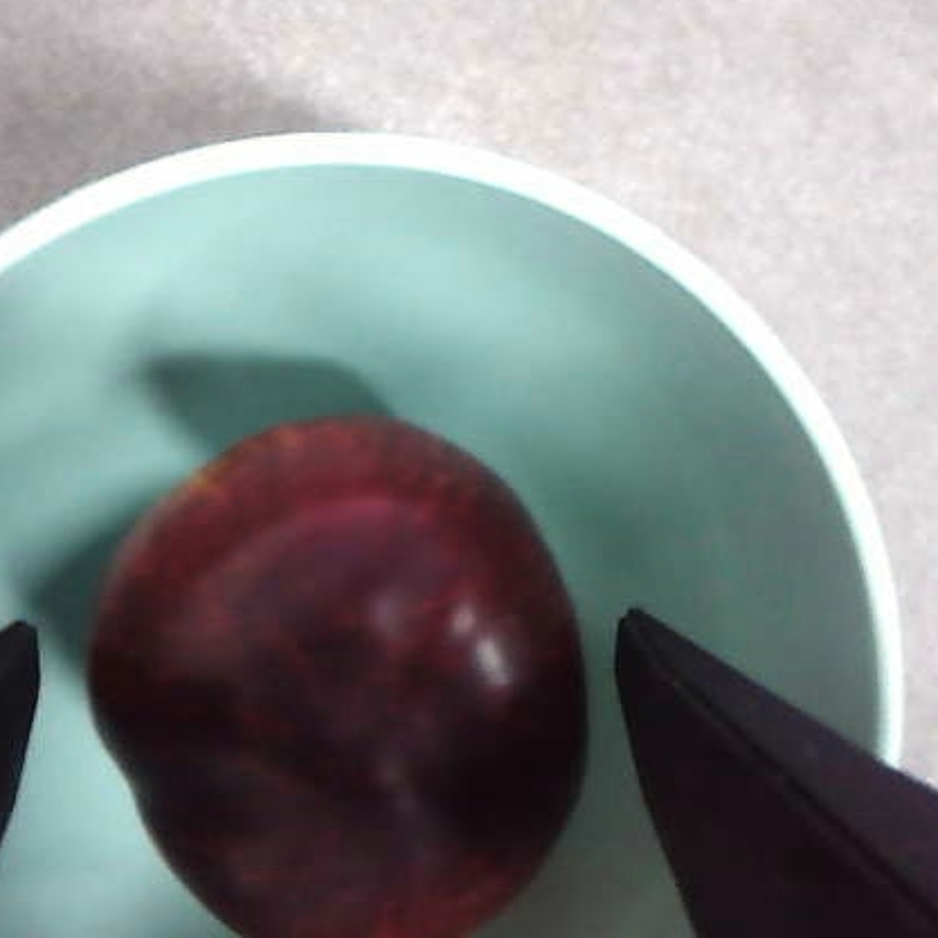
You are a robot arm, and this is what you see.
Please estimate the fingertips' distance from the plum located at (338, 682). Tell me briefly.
0.7in from the fingertips.
